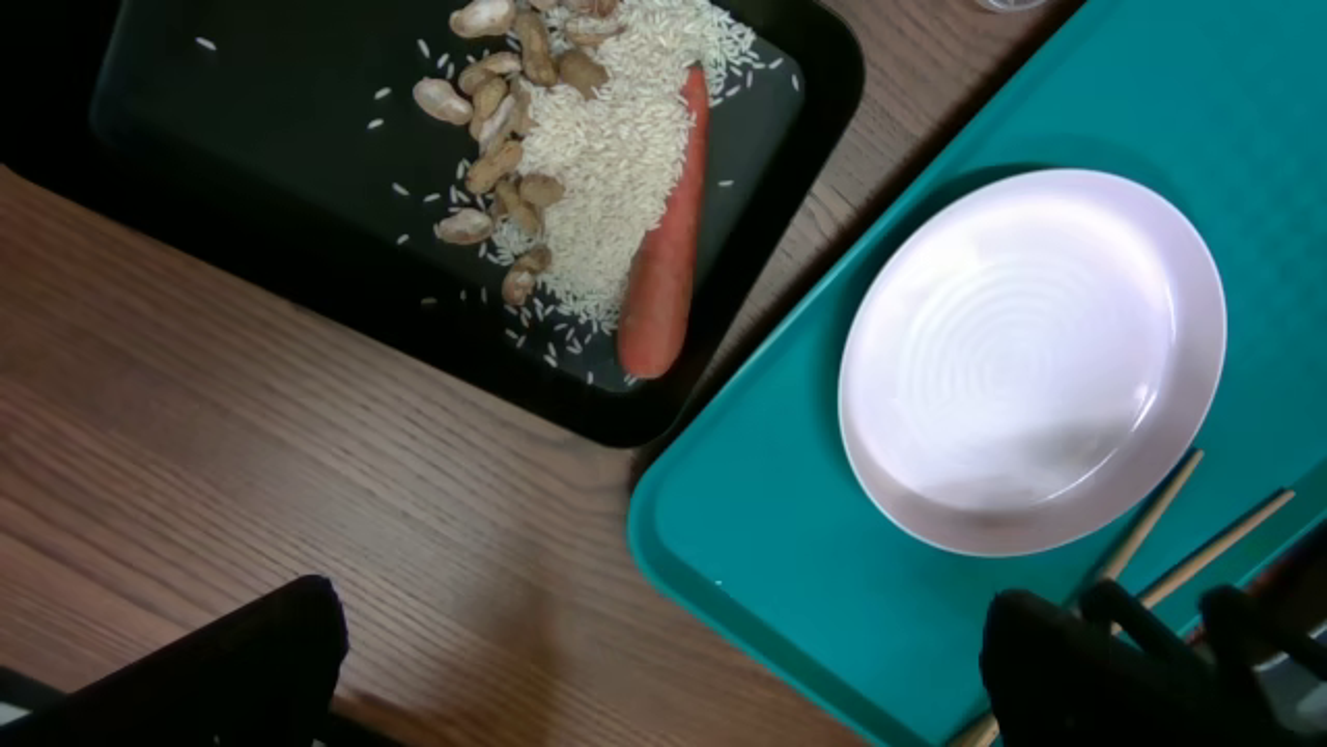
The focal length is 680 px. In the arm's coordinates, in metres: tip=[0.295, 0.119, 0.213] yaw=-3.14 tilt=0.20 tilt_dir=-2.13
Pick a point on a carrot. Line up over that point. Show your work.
Carrot: pixel (656, 308)
Where the gripper would land: (610, 315)
Offset right in the picture ≈ 0.018 m
Offset up in the picture ≈ 0.007 m
Picture right, in the arm's axes = (cos(yaw), sin(yaw)) = (cos(-3.14), sin(-3.14)) = (-1.000, -0.002)
Picture up, in the arm's axes = (-sin(yaw), cos(yaw)) = (0.002, -1.000)
Move = offset right × picture right + offset up × picture up = 0.018 × (-1.000, -0.002) + 0.007 × (0.002, -1.000) = (-0.018, -0.007) m
Target = tip + move = (0.295, 0.119) + (-0.018, -0.007) = (0.277, 0.112) m
Distance to move = √((-0.018)² + (-0.007)²) = 0.019 m
Lined up before the move (within 0.02 m)? 0.019 < 0.02, so yes
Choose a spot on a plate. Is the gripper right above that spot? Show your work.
Plate: pixel (1033, 353)
Where the gripper would land: (610, 315)
Offset right in the picture ≈ 0.204 m
Offset up in the picture ≈ -0.020 m
Picture right, in the arm's axes = (cos(yaw), sin(yaw)) = (cos(-3.14), sin(-3.14)) = (-1.000, -0.002)
Picture up, in the arm's axes = (-sin(yaw), cos(yaw)) = (0.002, -1.000)
Move = offset right × picture right + offset up × picture up = 0.204 × (-1.000, -0.002) + (-0.020) × (0.002, -1.000) = (-0.204, 0.020) m
Target = tip + move = (0.295, 0.119) + (-0.204, 0.020) = (0.091, 0.139) m
Distance to move = √((-0.204)² + 0.020²) = 0.205 m
Lined up (within 0.02 m)? 0.205 ≥ 0.02, so no
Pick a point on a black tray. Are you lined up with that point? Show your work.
Black tray: pixel (210, 144)
Where the gripper would land: (610, 315)
Offset right in the picture ≈ -0.159 m
Offset up in the picture ≈ 0.070 m
Picture right, in the arm's axes = (cos(yaw), sin(yaw)) = (cos(-3.14), sin(-3.14)) = (-1.000, -0.002)
Picture up, in the arm's axes = (-sin(yaw), cos(yaw)) = (0.002, -1.000)
Move = offset right × picture right + offset up × picture up = -0.159 × (-1.000, -0.002) + 0.070 × (0.002, -1.000) = (0.159, -0.070) m
Target = tip + move = (0.295, 0.119) + (0.159, -0.070) = (0.454, 0.049) m
Distance to move = √(0.159² + (-0.070)²) = 0.174 m
Lined up (within 0.02 m)? 0.174 ≥ 0.02, so no
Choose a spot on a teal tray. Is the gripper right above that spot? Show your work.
Teal tray: pixel (1168, 94)
Where the gripper would land: (610, 315)
Offset right in the picture ≈ 0.247 m
Offset up in the picture ≈ 0.099 m
Picture right, in the arm's axes = (cos(yaw), sin(yaw)) = (cos(-3.14), sin(-3.14)) = (-1.000, -0.002)
Picture up, in the arm's axes = (-sin(yaw), cos(yaw)) = (0.002, -1.000)
Move = offset right × picture right + offset up × picture up = 0.247 × (-1.000, -0.002) + 0.099 × (0.002, -1.000) = (-0.247, -0.099) m
Target = tip + move = (0.295, 0.119) + (-0.247, -0.099) = (0.048, 0.020) m
Distance to move = √((-0.247)² + (-0.099)²) = 0.266 m
Lined up (within 0.02 m)? 0.266 ≥ 0.02, so no
